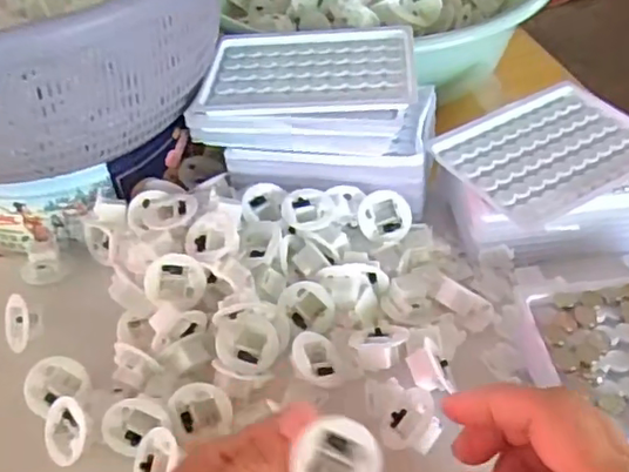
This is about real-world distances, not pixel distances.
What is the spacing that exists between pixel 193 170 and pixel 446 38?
223 millimetres

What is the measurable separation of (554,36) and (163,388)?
2.341m

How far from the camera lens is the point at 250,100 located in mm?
412

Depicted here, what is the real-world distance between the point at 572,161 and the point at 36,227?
34.3 centimetres

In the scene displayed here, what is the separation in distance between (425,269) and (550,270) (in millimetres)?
78

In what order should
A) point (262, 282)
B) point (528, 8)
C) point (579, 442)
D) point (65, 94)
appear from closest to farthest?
point (579, 442), point (65, 94), point (262, 282), point (528, 8)

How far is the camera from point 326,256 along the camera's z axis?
40.6cm

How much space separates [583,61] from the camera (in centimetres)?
239.9

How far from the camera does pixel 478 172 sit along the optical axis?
1.370ft

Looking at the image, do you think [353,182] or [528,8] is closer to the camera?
[353,182]

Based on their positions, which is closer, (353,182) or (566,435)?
(566,435)

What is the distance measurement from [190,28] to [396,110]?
0.412ft

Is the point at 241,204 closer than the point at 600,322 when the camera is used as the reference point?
No

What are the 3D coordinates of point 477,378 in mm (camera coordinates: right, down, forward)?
(89, 78, 369)

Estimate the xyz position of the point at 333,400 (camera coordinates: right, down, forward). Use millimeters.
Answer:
(10, 88, 362)

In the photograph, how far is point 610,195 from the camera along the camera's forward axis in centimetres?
40.4

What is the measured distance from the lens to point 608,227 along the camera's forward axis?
419mm

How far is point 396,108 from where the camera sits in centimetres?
39.6

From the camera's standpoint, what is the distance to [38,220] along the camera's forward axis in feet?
1.438

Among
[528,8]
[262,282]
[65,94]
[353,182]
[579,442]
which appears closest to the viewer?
[579,442]

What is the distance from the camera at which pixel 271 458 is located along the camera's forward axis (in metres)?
0.255

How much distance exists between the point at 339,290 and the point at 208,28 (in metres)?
0.173

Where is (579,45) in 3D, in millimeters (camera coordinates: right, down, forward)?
(933, -672, 2386)
